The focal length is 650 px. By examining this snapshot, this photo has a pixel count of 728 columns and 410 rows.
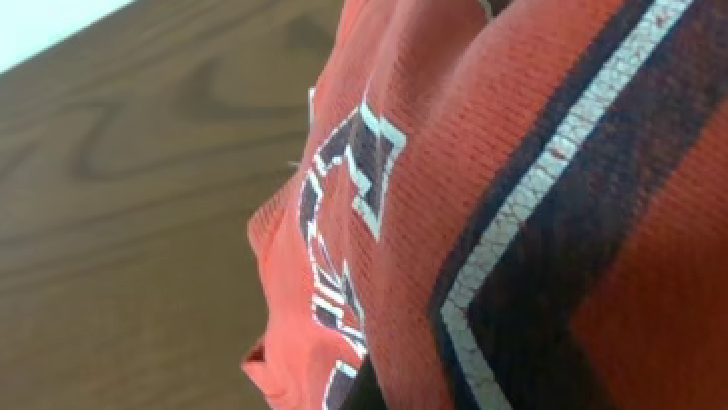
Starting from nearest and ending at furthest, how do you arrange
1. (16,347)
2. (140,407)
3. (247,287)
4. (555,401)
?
1. (555,401)
2. (247,287)
3. (140,407)
4. (16,347)

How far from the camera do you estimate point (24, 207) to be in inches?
17.15

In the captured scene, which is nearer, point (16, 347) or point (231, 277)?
point (231, 277)

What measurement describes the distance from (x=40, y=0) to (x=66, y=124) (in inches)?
2.96

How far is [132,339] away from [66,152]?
0.13 metres

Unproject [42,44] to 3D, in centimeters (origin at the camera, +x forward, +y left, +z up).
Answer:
(44.6, 20.8, 10.6)

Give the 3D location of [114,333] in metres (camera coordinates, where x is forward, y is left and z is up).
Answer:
(0.372, 0.130, -0.067)

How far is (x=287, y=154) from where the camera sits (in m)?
0.33

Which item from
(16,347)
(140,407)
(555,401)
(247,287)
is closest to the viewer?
(555,401)

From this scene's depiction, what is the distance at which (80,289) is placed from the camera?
39.3 centimetres

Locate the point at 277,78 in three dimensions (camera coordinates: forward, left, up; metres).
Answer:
(0.337, 0.043, 0.065)

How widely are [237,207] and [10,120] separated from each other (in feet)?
0.71

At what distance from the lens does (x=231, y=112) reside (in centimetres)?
35.0

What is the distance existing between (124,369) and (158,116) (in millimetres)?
136

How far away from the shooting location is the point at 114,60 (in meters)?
0.41

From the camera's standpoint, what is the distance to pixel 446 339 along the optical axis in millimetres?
67

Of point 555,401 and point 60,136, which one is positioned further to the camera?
point 60,136

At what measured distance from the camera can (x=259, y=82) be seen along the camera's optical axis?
34.2 cm

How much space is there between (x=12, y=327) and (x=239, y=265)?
6.93 inches

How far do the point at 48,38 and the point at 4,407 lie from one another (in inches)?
8.86

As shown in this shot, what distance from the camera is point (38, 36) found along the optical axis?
1.439ft

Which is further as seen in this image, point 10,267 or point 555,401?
point 10,267

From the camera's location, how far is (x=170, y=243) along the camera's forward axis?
36.0cm
